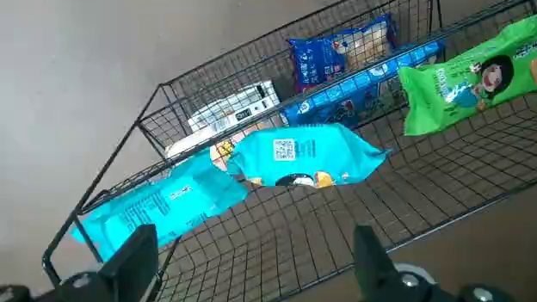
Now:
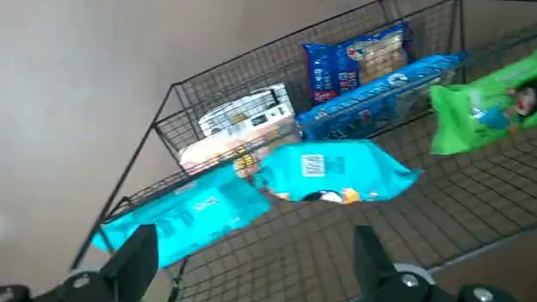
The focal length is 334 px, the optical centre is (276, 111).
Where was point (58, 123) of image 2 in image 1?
[49, 128]
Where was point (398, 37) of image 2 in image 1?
[381, 28]
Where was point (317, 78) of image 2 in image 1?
[304, 73]
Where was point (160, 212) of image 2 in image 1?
[137, 202]
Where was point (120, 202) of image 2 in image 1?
[99, 195]
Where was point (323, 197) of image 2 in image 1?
[295, 181]
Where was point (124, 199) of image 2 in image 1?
[103, 192]
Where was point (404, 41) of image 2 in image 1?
[387, 32]
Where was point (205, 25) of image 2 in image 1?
[190, 25]
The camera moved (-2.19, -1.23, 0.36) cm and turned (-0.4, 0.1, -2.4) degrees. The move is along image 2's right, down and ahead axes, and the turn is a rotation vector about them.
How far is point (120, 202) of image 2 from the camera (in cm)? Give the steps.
Same point in image 1: (99, 195)
Lens distortion: small
Without the rotation = (99, 195) rotated by (0.4, -0.1, 2.4) degrees = (95, 185)
Shift in x = 95 - 120 = -25 px
Pixels from centre = 95 - 276 = -181 px
Depth = (focal length · move right - pixels from centre · move ahead) / shift = (334 · (-2.19) - (-181) · 0.36) / (-25) = (-731.46 - (-65.16)) / (-25) = -666.3 / (-25) = 26.7 cm
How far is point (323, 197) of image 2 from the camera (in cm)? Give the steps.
Same point in image 1: (295, 181)
Lens distortion: small
Without the rotation = (295, 181) rotated by (0.4, -0.1, 2.4) degrees = (291, 179)
Shift in x = 291 - 323 = -32 px
Pixels from centre = 291 - 276 = 15 px
Depth = (focal length · move right - pixels from centre · move ahead) / shift = (334 · (-2.19) - 15 · 0.36) / (-32) = (-731.46 - 5.4) / (-32) = -736.86 / (-32) = 23.0 cm
